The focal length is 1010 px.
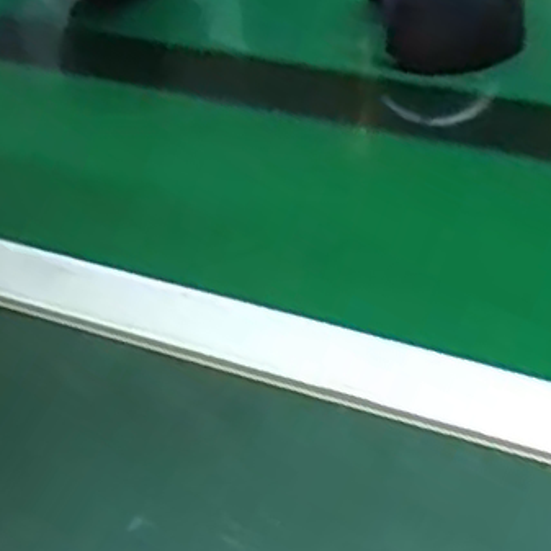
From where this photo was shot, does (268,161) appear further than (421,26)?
Yes

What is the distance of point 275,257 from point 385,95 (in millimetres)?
144

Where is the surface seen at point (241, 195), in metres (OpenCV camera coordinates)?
(-0.026, -0.059, 0.767)

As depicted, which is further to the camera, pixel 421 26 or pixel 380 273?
pixel 380 273

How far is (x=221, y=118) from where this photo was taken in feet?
2.464

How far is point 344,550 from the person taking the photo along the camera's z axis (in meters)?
0.407

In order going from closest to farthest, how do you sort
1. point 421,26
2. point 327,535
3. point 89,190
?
point 327,535 → point 421,26 → point 89,190

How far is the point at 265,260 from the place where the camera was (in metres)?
0.779

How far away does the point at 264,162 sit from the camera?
763mm

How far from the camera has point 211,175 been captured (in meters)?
0.759

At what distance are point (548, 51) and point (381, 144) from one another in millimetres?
135

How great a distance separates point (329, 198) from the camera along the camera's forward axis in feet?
2.533

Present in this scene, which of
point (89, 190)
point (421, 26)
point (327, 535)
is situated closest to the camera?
point (327, 535)

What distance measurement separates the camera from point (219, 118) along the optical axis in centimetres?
75.0

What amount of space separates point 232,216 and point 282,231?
0.128 ft

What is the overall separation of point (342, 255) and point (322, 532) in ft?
1.305

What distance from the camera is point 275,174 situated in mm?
764

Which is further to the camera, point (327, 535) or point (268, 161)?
point (268, 161)

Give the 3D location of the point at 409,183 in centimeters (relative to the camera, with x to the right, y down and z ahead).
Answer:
(10.1, -6.8, 76.6)

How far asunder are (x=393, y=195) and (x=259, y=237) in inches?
4.19

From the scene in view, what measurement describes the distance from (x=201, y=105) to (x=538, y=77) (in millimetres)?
244

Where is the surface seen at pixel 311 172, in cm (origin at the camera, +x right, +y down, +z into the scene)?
(2.7, -7.6, 76.8)

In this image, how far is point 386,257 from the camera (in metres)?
0.789
